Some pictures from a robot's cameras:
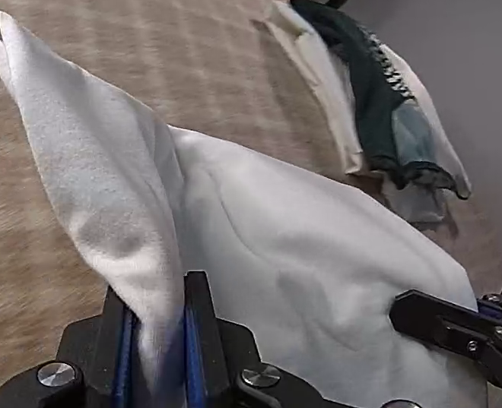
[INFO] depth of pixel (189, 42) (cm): 35
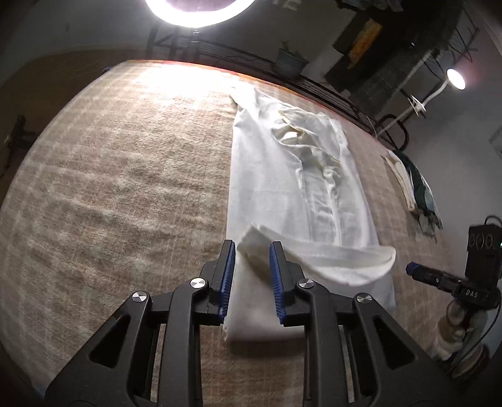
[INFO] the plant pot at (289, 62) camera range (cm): 68
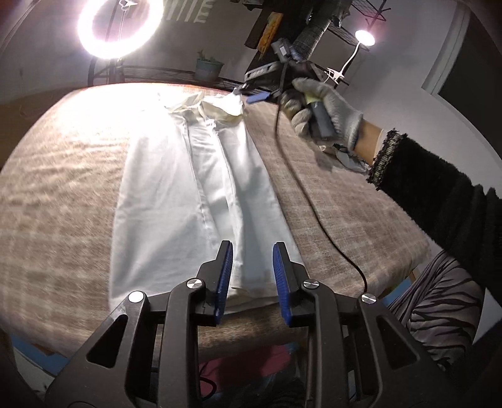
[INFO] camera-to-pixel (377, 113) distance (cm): 119
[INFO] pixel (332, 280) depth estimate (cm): 22
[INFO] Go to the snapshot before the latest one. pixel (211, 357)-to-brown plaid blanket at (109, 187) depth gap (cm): 5
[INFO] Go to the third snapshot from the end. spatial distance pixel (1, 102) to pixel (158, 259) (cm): 16
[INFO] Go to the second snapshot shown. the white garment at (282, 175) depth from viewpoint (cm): 24
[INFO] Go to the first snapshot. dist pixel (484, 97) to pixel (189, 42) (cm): 116
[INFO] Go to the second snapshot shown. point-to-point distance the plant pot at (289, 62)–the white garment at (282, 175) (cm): 72
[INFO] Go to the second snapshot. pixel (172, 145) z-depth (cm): 22
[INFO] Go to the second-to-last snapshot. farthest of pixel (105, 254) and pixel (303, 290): pixel (105, 254)
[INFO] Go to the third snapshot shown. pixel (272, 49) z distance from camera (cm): 74
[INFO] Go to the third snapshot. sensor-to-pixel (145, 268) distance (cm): 16
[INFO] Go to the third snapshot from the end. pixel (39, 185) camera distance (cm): 21
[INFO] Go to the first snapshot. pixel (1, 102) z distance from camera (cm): 22
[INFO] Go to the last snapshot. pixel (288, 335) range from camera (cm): 17
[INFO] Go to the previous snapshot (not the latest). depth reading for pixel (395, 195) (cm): 36
